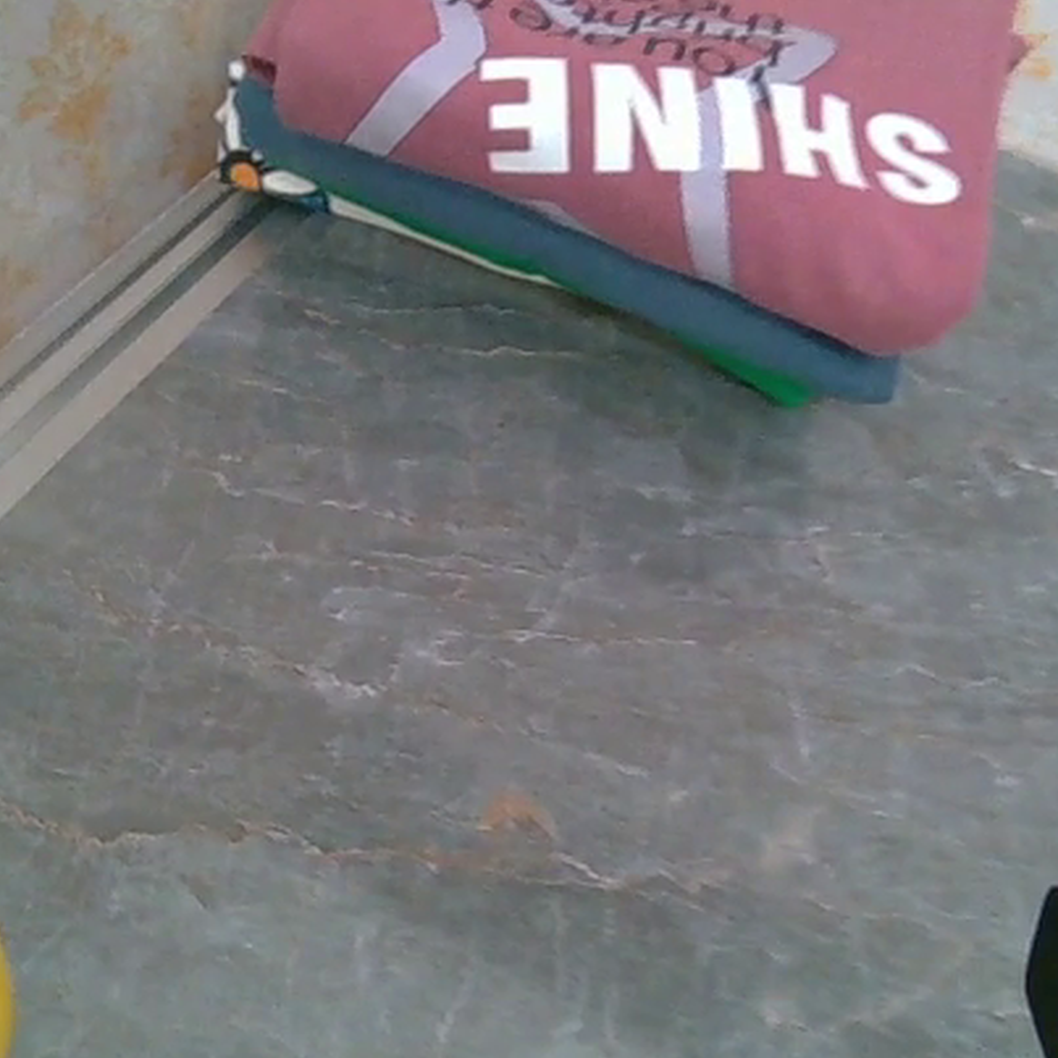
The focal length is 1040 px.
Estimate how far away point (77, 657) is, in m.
0.278
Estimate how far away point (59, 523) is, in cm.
30.1
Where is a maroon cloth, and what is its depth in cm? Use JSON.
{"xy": [849, 27], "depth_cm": 32.5}
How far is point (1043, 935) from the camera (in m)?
0.091
